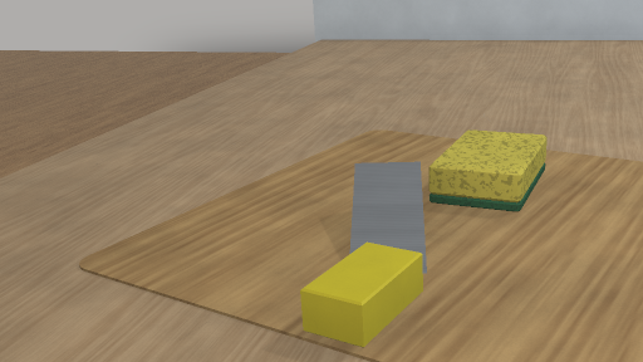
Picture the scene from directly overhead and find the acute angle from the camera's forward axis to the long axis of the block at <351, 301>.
~34 degrees
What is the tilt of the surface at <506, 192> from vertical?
~2 degrees
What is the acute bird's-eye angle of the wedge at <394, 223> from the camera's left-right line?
~85 degrees
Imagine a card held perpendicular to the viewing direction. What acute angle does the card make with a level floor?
~72 degrees
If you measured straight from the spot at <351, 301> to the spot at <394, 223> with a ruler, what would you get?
~11.5 cm
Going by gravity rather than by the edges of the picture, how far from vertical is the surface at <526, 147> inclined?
~89 degrees
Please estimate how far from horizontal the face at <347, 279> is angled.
~0 degrees
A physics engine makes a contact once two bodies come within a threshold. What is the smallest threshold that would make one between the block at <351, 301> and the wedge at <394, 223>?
~0.8 cm
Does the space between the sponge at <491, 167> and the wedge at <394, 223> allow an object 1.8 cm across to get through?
Nope
